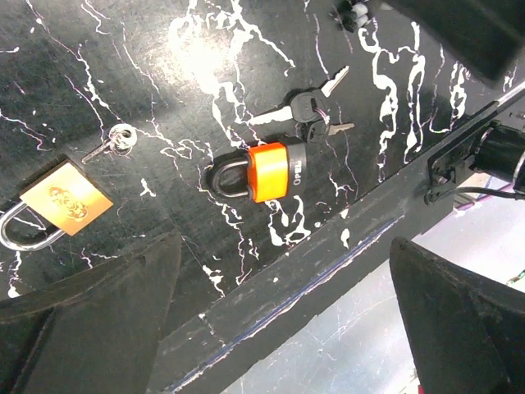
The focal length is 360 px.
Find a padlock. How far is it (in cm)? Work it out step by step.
Location: (61, 196)
Opposite edges: (4, 246), (89, 182)
Size in pixels = sqrt((89 - 4)^2 + (246 - 182)^2) = 106 px
Real size: about 6.2 cm
Distance = focal length * real size / size in pixels = 360 * 6.2 / 106 = 21.1 cm
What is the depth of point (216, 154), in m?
0.254
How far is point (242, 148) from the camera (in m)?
0.263
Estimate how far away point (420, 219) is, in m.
0.457
